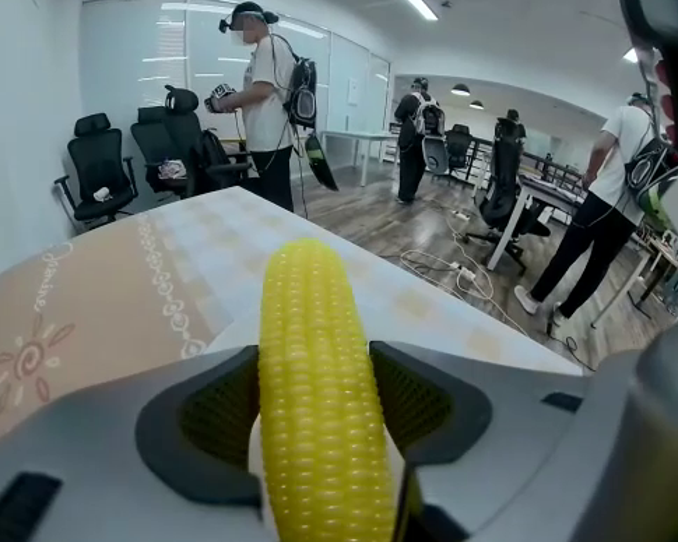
> Could you figure out which of the spot at pixel [325, 91] and the spot at pixel [236, 101] is farther away? Answer in a sentence.
Of the pair the spot at pixel [325, 91] and the spot at pixel [236, 101], the one farther out is the spot at pixel [325, 91].
> Could you check which is nearer to the camera, the spot at pixel [179, 137] or the spot at pixel [332, 53]? Answer in a sentence.
In the comparison between the spot at pixel [179, 137] and the spot at pixel [332, 53], the closer to the camera is the spot at pixel [179, 137].
> The spot at pixel [325, 73] is how far from the spot at pixel [325, 91]? No need to be exact. Answer in a sentence.
The segment joining the spot at pixel [325, 91] and the spot at pixel [325, 73] has a length of 0.3 m.
> Range to the spot at pixel [325, 73]? No need to be exact. Answer in a sentence.
The depth of the spot at pixel [325, 73] is 2.3 m.
> Give me the depth of the spot at pixel [306, 214]. No need to be exact. Answer in a sentence.
In camera coordinates, the spot at pixel [306, 214] has a depth of 2.0 m.
> Work out how far the spot at pixel [480, 231] is from the camera's viewpoint. No need to be exact. Answer in a sentence.
The distance from the camera to the spot at pixel [480, 231] is 2.1 m.
